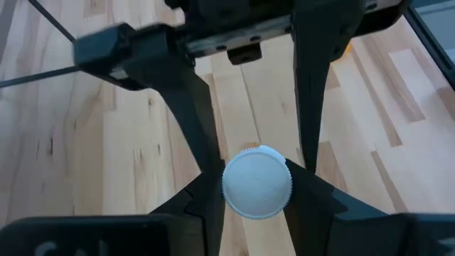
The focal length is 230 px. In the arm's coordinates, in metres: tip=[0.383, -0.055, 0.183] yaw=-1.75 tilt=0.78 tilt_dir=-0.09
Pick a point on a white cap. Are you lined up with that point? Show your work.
White cap: pixel (257, 183)
Going straight down, the gripper lands at: (251, 170)
Error right in the picture ~ 0.002 m
Error up in the picture ~ -0.011 m
Picture right, in the arm's axes = (cos(yaw), sin(yaw)) = (cos(-1.75), sin(-1.75)) = (-0.178, -0.984)
Picture up, in the arm's axes = (-sin(yaw), cos(yaw)) = (0.984, -0.178)
Move = error right * picture right + error up * picture up = 0.002 * (-0.178, -0.984) + (-0.011) * (0.984, -0.178) = (-0.011, 0.000) m
Goal = tip + move = (0.383, -0.055) + (-0.011, 0.000) = (0.372, -0.055) m
Length of the move = sqrt((-0.011)**2 + 0.000**2) = 0.011 m
Lined up (within 0.02 m)? 0.011 < 0.02, so yes
